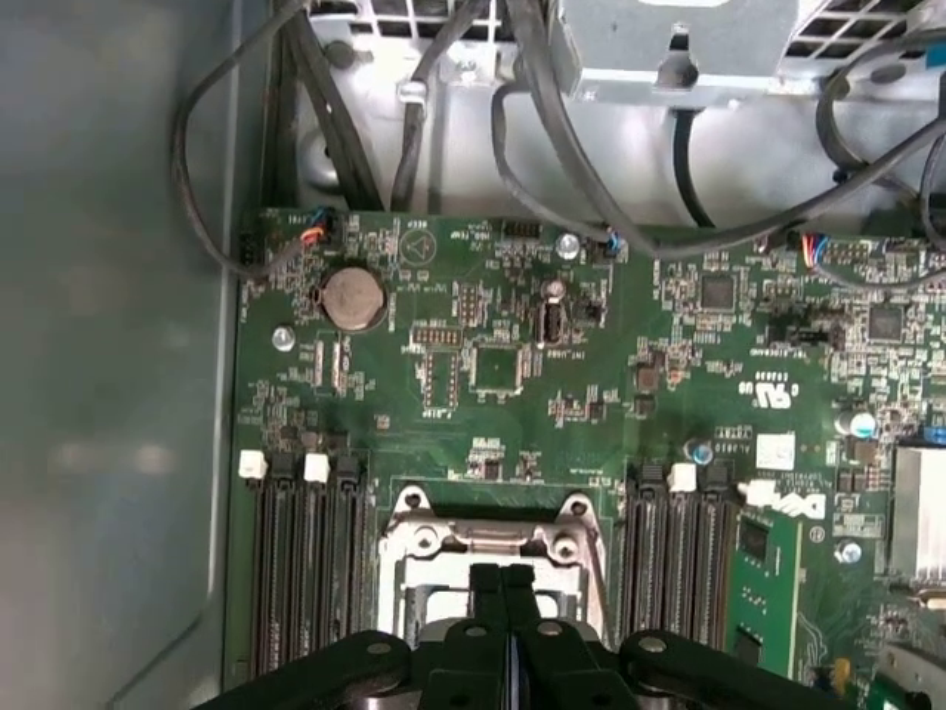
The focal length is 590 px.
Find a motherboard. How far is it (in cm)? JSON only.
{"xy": [701, 440], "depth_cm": 19.8}
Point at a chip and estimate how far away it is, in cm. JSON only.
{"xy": [717, 287], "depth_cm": 19.8}
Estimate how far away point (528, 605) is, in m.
0.13
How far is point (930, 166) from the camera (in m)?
0.19
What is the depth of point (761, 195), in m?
0.21
